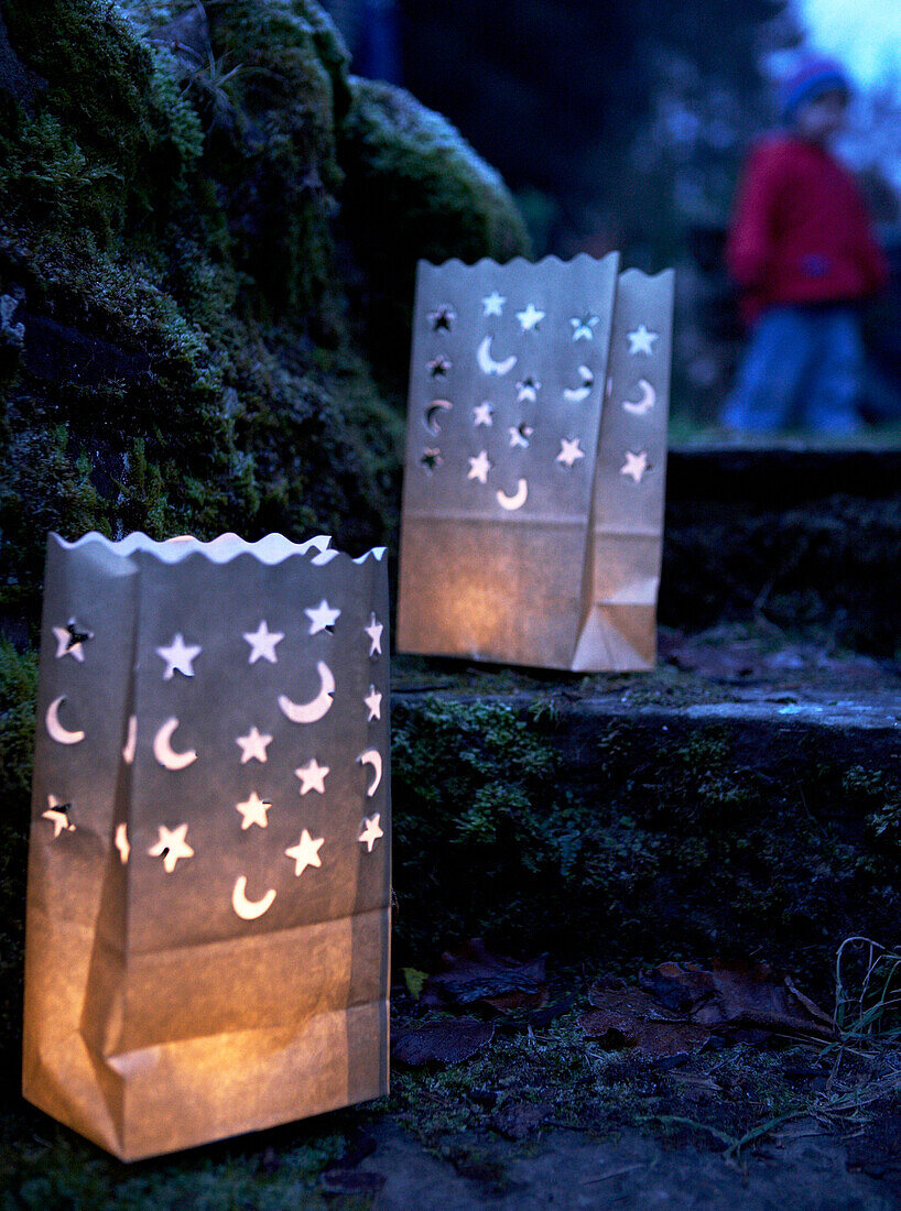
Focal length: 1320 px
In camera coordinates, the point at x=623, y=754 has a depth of 145.0 centimeters.
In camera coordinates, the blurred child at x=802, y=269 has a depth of 341.6 centimeters.
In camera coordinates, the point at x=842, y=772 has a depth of 139.1 centimeters.
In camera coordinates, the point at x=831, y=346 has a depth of 347.2 centimeters.
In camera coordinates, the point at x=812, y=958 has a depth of 138.6 centimeters.
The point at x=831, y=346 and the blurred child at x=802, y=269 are 21.5 centimeters apart.
